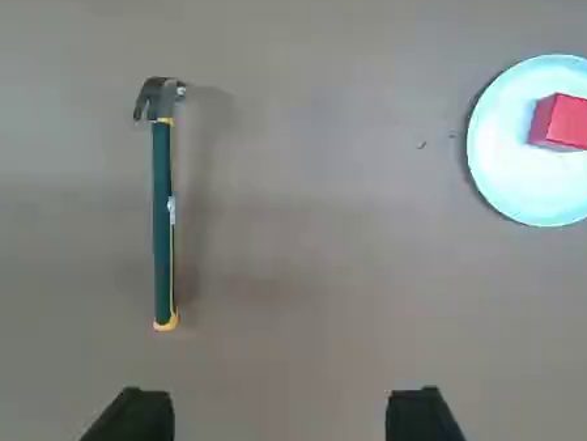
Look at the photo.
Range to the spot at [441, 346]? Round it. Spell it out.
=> Fifty-nine centimetres
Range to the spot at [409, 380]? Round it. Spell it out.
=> Fifty-nine centimetres
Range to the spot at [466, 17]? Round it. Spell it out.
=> Fifty-five centimetres
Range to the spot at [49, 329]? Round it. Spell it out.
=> Sixty-two centimetres
